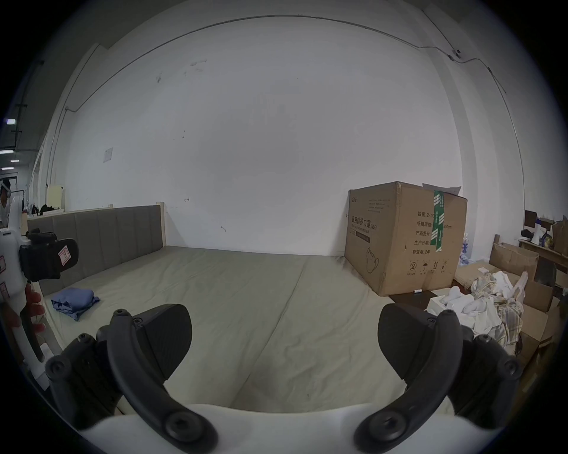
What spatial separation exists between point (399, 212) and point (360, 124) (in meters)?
0.911

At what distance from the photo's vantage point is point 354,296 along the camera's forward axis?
0.639m

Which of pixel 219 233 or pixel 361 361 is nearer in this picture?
pixel 361 361

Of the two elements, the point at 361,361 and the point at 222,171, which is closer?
the point at 361,361

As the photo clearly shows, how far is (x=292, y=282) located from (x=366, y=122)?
1.296 meters

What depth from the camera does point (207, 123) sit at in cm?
111.9

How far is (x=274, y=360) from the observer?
1.075 feet

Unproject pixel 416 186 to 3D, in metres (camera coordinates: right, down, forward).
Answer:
(0.558, -0.173, 0.554)

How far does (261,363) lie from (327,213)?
3.427ft

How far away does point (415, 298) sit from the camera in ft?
1.849

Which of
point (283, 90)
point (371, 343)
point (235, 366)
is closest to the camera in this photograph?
point (235, 366)

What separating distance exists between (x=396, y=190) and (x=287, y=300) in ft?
2.023

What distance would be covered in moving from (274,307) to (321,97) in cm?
144.8

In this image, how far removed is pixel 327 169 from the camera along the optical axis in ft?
3.764

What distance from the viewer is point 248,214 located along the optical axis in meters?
1.215

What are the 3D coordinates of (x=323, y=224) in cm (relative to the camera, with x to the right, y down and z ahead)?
(28.7, -1.8, 120.7)

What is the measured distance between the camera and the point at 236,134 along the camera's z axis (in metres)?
1.130

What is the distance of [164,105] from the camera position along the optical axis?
1.077m

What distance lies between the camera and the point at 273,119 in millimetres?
1105

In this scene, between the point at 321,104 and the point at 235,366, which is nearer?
the point at 235,366

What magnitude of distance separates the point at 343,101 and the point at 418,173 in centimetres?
87.2

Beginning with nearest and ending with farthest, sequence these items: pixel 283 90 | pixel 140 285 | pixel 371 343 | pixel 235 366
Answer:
pixel 235 366, pixel 371 343, pixel 140 285, pixel 283 90

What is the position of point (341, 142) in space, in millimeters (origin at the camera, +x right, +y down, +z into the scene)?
(434, -639, 1109)
